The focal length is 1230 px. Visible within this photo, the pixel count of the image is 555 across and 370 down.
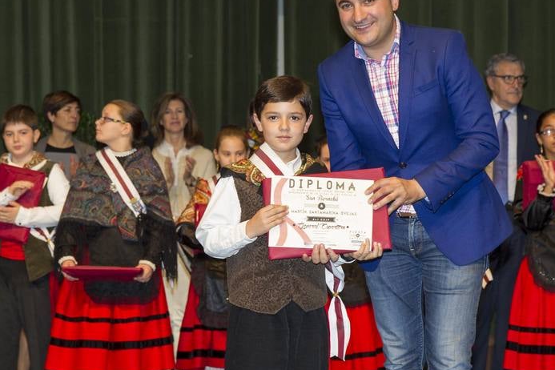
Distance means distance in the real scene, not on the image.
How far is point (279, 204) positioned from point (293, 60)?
4.77 metres

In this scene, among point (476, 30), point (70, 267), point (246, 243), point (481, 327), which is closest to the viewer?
point (246, 243)

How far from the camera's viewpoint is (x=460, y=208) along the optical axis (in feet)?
12.2

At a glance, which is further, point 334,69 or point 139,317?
point 139,317

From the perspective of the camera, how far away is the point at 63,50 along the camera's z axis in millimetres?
8327

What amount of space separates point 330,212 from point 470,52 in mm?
4740

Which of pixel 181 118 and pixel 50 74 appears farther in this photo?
pixel 50 74

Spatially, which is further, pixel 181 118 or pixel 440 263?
pixel 181 118

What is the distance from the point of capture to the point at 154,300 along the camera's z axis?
5.94m

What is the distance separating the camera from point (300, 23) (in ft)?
27.2

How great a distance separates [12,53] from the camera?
8337 millimetres

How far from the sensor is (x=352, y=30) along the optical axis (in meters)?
3.70

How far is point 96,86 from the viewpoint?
326 inches

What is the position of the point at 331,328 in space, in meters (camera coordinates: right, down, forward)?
(0.18, 0.46, 3.95)

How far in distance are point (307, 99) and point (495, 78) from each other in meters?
3.23

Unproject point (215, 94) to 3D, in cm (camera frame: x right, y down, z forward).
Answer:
(-41, -61, 825)

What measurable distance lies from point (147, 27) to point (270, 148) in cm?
456

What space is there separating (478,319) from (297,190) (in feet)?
11.2

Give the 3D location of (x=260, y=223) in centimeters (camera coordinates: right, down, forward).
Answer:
(-5, 11, 360)

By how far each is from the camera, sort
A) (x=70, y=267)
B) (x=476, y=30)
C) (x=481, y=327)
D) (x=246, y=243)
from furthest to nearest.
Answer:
(x=476, y=30) → (x=481, y=327) → (x=70, y=267) → (x=246, y=243)

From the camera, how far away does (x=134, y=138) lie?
229 inches

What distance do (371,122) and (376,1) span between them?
369mm

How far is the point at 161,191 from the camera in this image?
5789 mm
